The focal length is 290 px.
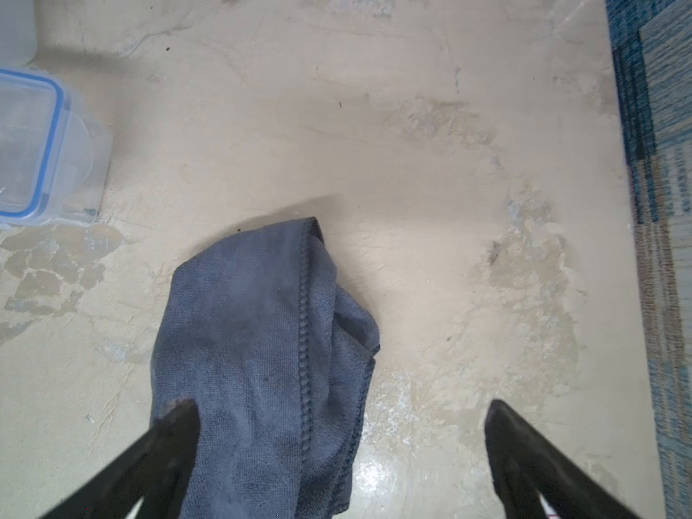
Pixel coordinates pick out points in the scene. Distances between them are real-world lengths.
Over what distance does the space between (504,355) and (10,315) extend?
0.394m

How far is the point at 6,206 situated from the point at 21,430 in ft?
0.498

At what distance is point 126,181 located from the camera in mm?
230

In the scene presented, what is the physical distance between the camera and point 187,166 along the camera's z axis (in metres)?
0.237

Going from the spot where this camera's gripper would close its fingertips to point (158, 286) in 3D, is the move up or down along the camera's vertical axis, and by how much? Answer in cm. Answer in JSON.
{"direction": "up", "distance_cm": 3.0}

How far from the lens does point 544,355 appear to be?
0.872 ft

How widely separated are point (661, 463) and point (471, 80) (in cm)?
37.8

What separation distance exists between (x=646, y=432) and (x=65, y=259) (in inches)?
20.55

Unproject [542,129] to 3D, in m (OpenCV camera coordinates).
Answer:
(0.190, -0.117, 0.283)

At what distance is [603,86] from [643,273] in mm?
181

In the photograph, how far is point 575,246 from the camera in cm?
27.9

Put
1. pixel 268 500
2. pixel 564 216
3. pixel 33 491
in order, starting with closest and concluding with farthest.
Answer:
pixel 268 500 < pixel 33 491 < pixel 564 216

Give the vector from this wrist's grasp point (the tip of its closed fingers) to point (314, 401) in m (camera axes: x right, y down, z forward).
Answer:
(-0.019, 0.031, 0.085)

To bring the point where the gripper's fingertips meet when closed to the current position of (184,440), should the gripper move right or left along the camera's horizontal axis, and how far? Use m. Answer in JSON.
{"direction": "left", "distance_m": 0.049}

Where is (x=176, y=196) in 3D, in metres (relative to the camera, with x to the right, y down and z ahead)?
(-0.137, -0.048, 0.234)

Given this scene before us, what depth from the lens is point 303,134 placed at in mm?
251

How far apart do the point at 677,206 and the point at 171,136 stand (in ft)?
1.511

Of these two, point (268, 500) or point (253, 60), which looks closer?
point (268, 500)

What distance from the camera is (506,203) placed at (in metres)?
0.272

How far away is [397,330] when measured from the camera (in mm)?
249

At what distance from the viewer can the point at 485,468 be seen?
0.822 ft

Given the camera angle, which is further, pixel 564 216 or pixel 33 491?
pixel 564 216

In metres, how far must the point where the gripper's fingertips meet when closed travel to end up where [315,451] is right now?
0.109

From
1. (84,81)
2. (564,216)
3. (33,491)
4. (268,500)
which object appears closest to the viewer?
(268,500)

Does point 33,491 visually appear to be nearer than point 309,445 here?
No

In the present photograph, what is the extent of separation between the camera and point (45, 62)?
23.1cm

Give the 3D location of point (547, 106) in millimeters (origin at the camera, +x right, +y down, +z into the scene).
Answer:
(197, -140, 286)
